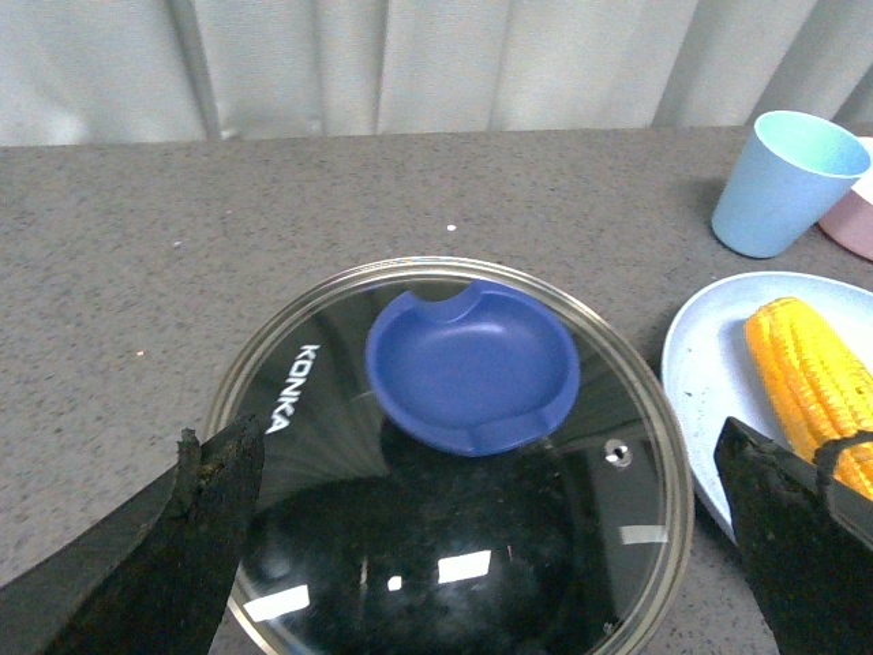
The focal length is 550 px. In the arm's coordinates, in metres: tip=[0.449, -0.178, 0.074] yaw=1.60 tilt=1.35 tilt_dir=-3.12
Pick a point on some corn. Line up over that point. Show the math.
Corn: pixel (816, 382)
Spot straight below the gripper: (449, 603)
Error right in the image ~ 0.195 m
Error up in the image ~ 0.125 m
Image right, in the arm's axes = (cos(yaw), sin(yaw)) = (cos(1.60), sin(1.60)) = (-0.029, 1.000)
Image up, in the arm's axes = (-sin(yaw), cos(yaw)) = (-1.000, -0.029)
Move = error right * image right + error up * image up = 0.195 * (-0.029, 1.000) + 0.125 * (-1.000, -0.029) = (-0.131, 0.191) m
Target = tip + move = (0.449, -0.178) + (-0.131, 0.191) = (0.318, 0.013) m
Distance to move = sqrt((-0.131)**2 + 0.191**2) = 0.232 m
Already lined up (within 0.02 m)? 0.232 >= 0.02, so no
